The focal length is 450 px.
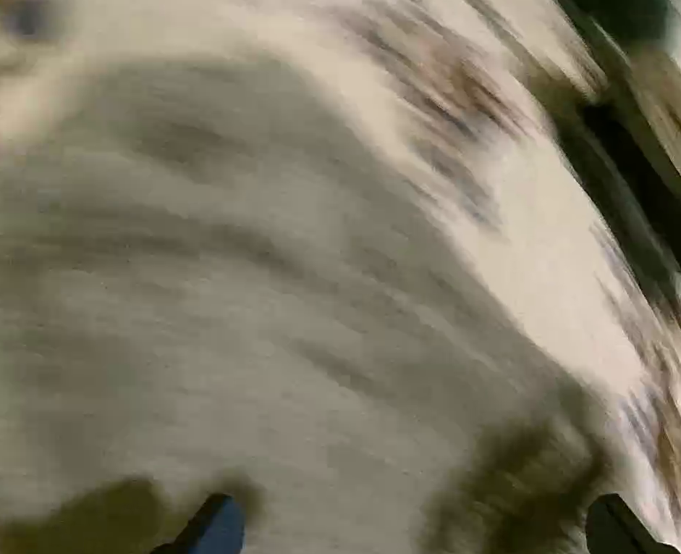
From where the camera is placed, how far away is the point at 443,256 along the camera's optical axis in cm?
21.2

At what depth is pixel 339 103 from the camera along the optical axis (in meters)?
0.21

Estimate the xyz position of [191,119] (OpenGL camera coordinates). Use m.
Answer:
(-0.062, 0.066, -0.169)

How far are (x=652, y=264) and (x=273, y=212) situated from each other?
0.46 metres

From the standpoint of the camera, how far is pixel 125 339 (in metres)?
0.12

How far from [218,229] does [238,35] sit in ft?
0.37

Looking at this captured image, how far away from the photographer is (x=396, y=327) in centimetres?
17.4

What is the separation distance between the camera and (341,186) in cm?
19.2

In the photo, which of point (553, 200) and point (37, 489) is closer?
point (37, 489)

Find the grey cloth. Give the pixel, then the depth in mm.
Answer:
(235, 326), 145 mm

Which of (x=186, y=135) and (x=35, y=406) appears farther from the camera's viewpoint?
(x=186, y=135)

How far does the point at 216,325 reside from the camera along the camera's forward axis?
5.59 inches

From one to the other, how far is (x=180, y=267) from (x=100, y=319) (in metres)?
0.03

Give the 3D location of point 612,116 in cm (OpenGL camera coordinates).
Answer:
(29.5, 20.1, -42.2)

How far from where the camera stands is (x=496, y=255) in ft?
0.79

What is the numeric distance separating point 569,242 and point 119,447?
0.32 metres

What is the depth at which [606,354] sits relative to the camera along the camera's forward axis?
0.29 meters

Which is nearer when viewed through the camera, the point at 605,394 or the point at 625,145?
the point at 605,394
